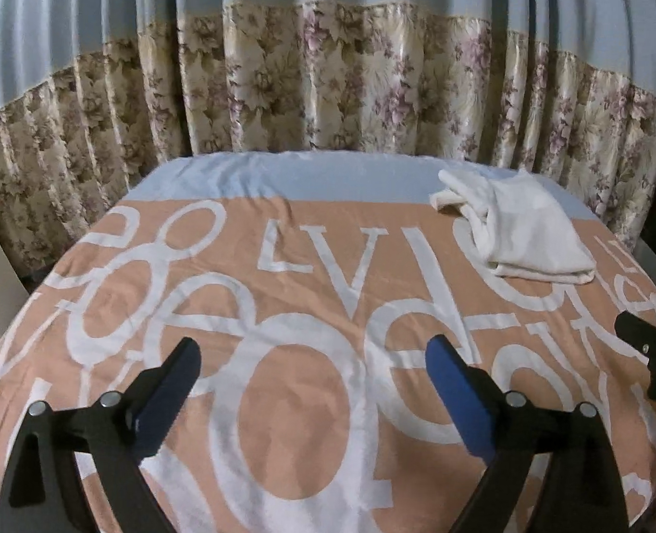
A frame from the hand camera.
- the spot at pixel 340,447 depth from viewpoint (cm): 17.7
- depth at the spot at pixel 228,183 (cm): 50.5
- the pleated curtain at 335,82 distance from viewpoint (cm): 71.1
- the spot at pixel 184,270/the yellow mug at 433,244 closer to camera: Yellow mug not found
